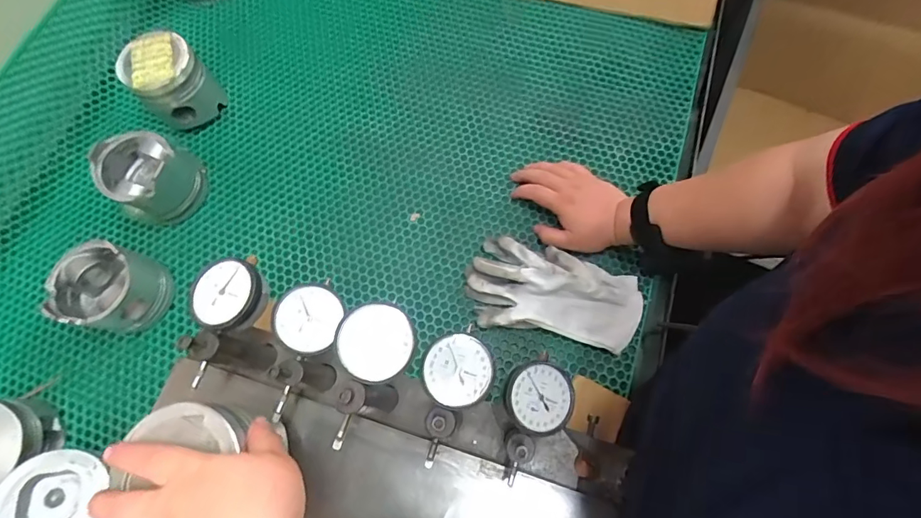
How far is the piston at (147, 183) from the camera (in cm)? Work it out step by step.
Opposite edges: (91, 177), (207, 177)
Real size ≈ 14.7 cm
Apparent size = 207 − 91 = 116 px
Focal length ≈ 460 px
Distance from the camera = focal length × real size ÷ apparent size = 460 × 14.7 ÷ 116 = 58.3 cm
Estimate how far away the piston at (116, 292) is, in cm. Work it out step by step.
Opposite edges: (44, 286), (174, 286)
Real size ≈ 15.3 cm
Apparent size = 174 − 44 = 130 px
Distance from the camera = focal length × real size ÷ apparent size = 460 × 15.3 ÷ 130 = 54.1 cm
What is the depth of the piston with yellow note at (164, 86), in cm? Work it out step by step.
Opposite edges: (133, 39), (213, 119)
Real size ≈ 15.3 cm
Apparent size = √((213 − 133)² + (119 − 39)²) = 113 px
Distance from the camera = focal length × real size ÷ apparent size = 460 × 15.3 ÷ 113 = 62.3 cm
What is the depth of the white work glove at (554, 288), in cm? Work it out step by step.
Opposite edges: (466, 275), (642, 312)
Real size ≈ 21.3 cm
Apparent size = √((642 − 466)² + (312 − 275)²) = 180 px
Distance from the camera = focal length × real size ÷ apparent size = 460 × 21.3 ÷ 180 = 54.4 cm
